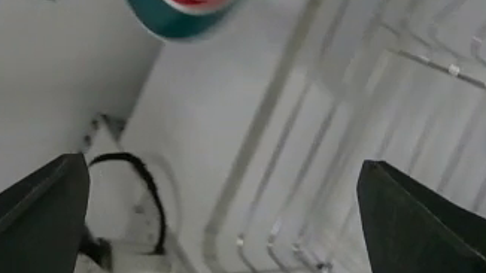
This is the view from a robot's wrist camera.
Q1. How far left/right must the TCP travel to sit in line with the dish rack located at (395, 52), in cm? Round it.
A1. 15 right

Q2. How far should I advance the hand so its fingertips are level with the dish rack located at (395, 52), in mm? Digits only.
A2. 265

